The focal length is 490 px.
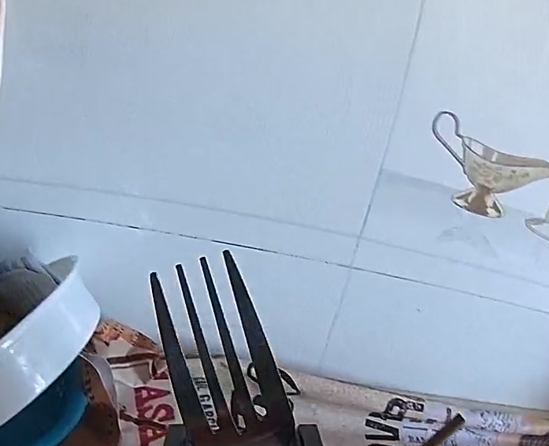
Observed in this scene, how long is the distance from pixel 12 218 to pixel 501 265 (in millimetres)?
463

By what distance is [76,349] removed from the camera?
0.30 meters

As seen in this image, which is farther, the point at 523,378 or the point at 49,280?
the point at 523,378

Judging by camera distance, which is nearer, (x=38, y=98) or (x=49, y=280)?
(x=49, y=280)

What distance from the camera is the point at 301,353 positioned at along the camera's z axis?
464 millimetres

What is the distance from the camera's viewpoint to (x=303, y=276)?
434 millimetres

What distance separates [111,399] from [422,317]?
0.30 metres

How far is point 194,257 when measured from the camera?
0.42m

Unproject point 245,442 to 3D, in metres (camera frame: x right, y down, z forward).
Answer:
(-0.007, 0.052, 0.108)

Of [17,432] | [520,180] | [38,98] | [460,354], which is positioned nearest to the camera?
[17,432]

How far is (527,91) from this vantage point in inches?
14.46

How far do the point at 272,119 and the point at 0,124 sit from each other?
23.6 cm

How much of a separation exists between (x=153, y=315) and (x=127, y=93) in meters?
0.21

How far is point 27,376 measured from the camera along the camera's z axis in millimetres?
264

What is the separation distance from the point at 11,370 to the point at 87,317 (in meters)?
0.08

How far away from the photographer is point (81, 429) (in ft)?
1.18

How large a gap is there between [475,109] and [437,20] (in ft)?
0.26

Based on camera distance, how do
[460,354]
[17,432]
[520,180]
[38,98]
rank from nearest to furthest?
1. [17,432]
2. [38,98]
3. [520,180]
4. [460,354]

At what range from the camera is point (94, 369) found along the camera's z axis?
0.35 metres

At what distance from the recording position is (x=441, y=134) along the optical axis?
385 mm

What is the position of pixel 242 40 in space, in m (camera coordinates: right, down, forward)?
(-0.023, -0.143, 0.359)

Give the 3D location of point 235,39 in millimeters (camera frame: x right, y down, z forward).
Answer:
(-28, -144, 358)

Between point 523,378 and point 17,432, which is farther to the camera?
point 523,378
